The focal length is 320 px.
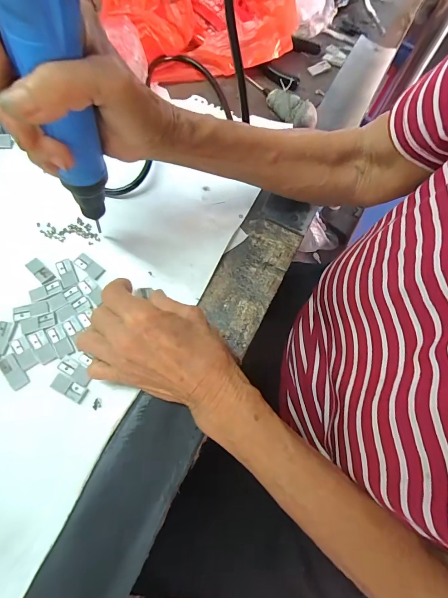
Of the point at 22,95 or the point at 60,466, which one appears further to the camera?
the point at 60,466

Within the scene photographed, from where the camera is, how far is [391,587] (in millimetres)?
186

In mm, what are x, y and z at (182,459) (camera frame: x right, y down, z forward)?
(-30, 114, 227)

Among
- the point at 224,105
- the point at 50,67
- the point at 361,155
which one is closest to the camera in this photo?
the point at 50,67

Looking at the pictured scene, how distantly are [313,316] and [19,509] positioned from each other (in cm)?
27.1

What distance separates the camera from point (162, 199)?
325mm

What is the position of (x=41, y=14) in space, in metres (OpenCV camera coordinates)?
(-0.080, -0.125, 0.140)

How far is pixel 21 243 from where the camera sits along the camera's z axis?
300 millimetres

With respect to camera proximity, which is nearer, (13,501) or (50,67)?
(50,67)

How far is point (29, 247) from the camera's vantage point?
0.30 m

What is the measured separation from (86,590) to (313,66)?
22.19 inches

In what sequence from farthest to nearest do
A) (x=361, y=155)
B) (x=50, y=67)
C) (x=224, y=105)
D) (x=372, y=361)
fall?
(x=224, y=105), (x=361, y=155), (x=372, y=361), (x=50, y=67)

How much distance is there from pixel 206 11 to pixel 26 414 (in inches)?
19.63

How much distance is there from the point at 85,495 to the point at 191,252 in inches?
7.98

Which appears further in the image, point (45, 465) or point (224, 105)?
point (224, 105)

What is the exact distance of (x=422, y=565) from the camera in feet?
0.59

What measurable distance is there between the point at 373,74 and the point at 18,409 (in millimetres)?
536

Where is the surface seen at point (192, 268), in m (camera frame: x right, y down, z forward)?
(-0.029, -0.028, 0.293)

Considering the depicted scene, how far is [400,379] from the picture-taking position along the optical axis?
197 mm

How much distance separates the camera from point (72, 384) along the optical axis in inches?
9.90

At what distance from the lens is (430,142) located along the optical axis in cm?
21.5

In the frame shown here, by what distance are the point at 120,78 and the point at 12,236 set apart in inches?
8.27

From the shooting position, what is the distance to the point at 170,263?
29.4 cm
